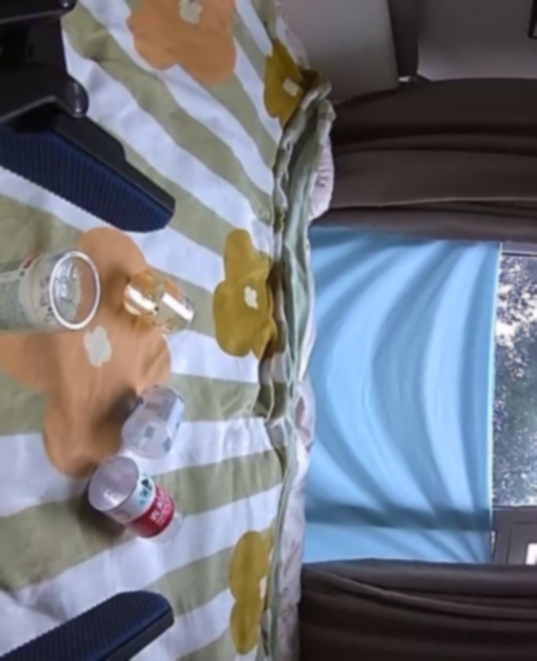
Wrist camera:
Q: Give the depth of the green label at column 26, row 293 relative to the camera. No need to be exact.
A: 11 inches
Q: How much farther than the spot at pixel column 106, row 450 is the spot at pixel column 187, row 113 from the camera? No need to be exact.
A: 7 inches
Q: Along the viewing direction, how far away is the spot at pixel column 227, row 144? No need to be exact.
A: 29 inches
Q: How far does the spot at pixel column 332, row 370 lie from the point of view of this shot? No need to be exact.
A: 54 inches
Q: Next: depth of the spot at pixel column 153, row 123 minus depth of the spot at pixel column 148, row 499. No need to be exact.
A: 5 inches
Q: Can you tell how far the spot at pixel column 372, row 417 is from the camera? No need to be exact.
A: 52 inches
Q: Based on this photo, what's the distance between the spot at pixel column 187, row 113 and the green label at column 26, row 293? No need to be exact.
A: 19 inches
